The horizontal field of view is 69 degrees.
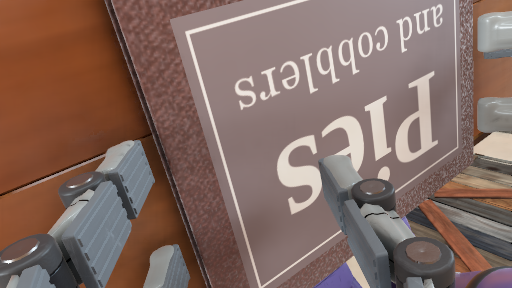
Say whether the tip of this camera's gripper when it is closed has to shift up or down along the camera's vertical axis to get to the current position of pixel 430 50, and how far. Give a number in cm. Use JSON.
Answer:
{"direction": "up", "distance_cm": 9.6}

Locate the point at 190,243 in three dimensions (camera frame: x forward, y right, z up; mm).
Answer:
(198, -35, -53)

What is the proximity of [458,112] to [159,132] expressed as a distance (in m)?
0.248

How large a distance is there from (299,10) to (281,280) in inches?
6.07

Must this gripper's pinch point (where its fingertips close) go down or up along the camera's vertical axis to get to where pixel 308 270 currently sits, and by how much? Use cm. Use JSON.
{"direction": "down", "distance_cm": 5.0}

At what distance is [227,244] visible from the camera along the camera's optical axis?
197 millimetres

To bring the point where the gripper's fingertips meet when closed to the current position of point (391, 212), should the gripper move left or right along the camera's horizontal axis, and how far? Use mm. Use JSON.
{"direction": "right", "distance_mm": 50}

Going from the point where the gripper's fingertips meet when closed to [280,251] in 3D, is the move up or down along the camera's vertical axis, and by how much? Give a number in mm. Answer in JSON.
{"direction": "down", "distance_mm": 33}

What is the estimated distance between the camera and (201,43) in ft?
0.545

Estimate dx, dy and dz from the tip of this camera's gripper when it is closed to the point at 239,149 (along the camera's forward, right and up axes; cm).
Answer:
(3.8, -0.4, 2.7)

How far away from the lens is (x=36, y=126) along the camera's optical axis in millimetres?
147

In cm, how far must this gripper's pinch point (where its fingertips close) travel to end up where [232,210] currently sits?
4.3

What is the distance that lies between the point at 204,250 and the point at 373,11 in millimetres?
168

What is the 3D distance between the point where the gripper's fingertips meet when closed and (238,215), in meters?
0.046

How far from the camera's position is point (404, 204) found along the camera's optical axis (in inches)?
11.19

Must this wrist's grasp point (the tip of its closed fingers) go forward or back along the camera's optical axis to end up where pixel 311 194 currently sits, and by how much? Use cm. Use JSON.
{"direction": "forward", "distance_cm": 7.3}

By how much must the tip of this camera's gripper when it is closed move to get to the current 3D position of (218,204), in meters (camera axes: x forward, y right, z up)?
(0.037, -0.015, 0.000)

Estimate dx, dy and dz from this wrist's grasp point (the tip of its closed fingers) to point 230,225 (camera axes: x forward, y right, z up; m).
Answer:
(0.044, -0.009, -0.012)

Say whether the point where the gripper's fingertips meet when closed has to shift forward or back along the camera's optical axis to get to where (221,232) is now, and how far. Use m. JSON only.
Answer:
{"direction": "forward", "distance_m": 0.042}

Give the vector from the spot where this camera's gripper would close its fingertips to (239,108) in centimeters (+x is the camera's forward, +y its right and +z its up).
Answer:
(3.3, -0.4, 4.8)
